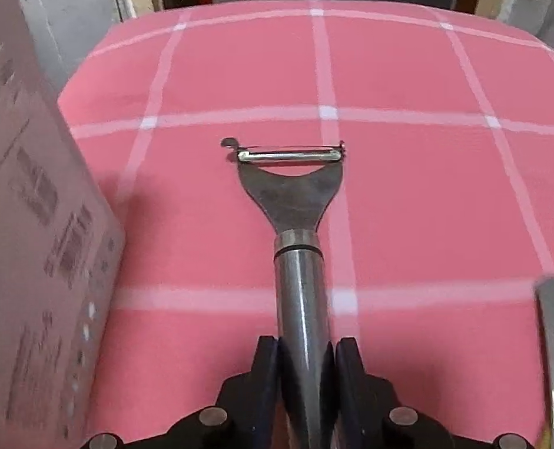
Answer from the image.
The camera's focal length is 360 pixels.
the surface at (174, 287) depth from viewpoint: 142 mm
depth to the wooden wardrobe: not found
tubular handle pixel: (304, 311)
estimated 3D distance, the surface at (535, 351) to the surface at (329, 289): 92 mm
